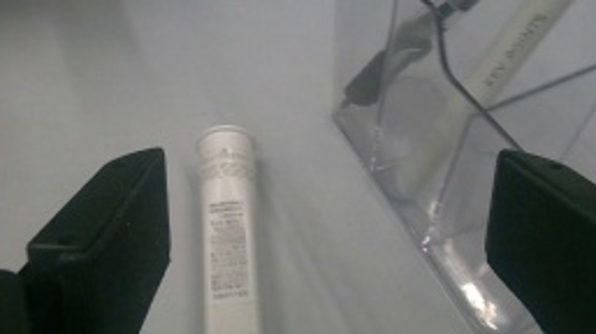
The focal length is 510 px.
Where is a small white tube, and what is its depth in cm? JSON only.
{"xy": [228, 165], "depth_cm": 20.4}
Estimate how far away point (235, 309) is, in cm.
17.0
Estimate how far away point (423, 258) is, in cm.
20.1
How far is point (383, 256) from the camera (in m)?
0.20
